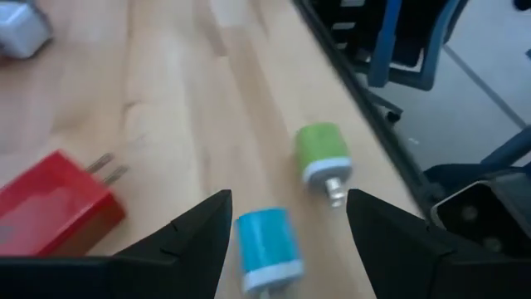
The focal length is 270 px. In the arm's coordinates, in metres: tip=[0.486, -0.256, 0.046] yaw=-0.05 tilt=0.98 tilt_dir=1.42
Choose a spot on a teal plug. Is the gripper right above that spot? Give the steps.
Teal plug: pixel (267, 244)
Spot straight below the gripper: (278, 226)
Error right in the image: about -0.006 m
Error up in the image: about -0.009 m
Image right, in the arm's axes = (cos(yaw), sin(yaw)) = (cos(-0.05), sin(-0.05)) = (0.999, -0.050)
Image up, in the arm's axes = (-sin(yaw), cos(yaw)) = (0.050, 0.999)
Move = error right * image right + error up * image up = -0.006 * (0.999, -0.050) + (-0.009) * (0.050, 0.999) = (-0.006, -0.009) m
Goal = tip + move = (0.486, -0.256) + (-0.006, -0.009) = (0.480, -0.265) m
Length of the move = sqrt((-0.006)^2 + (-0.009)^2) = 0.011 m
Lined up (within 0.02 m)? 0.011 < 0.02, so yes
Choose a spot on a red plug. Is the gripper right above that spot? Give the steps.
Red plug: pixel (54, 203)
Spot straight below the gripper: (278, 226)
Error right in the image: about -0.107 m
Error up in the image: about 0.005 m
Image right, in the arm's axes = (cos(yaw), sin(yaw)) = (cos(-0.05), sin(-0.05)) = (0.999, -0.050)
Image up, in the arm's axes = (-sin(yaw), cos(yaw)) = (0.050, 0.999)
Move = error right * image right + error up * image up = -0.107 * (0.999, -0.050) + 0.005 * (0.050, 0.999) = (-0.107, 0.010) m
Goal = tip + move = (0.486, -0.256) + (-0.107, 0.010) = (0.379, -0.246) m
Length of the move = sqrt((-0.107)^2 + 0.010^2) = 0.107 m
Lined up (within 0.02 m)? 0.107 >= 0.02, so no
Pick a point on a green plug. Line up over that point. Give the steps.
Green plug: pixel (323, 158)
Spot straight below the gripper: (278, 226)
Error right in the image: about 0.028 m
Error up in the image: about 0.041 m
Image right, in the arm's axes = (cos(yaw), sin(yaw)) = (cos(-0.05), sin(-0.05)) = (0.999, -0.050)
Image up, in the arm's axes = (-sin(yaw), cos(yaw)) = (0.050, 0.999)
Move = error right * image right + error up * image up = 0.028 * (0.999, -0.050) + 0.041 * (0.050, 0.999) = (0.030, 0.040) m
Goal = tip + move = (0.486, -0.256) + (0.030, 0.040) = (0.516, -0.216) m
Length of the move = sqrt(0.030^2 + 0.040^2) = 0.050 m
Lined up to begin with (within 0.02 m)? 0.050 >= 0.02, so no
